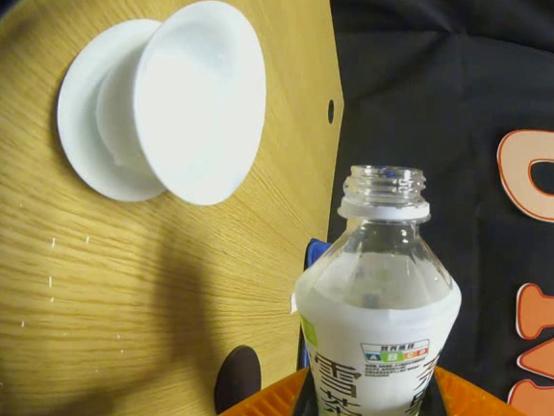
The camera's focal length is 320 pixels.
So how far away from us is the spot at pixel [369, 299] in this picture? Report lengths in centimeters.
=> 7.8 centimeters
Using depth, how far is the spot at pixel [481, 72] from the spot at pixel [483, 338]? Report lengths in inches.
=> 26.8 inches
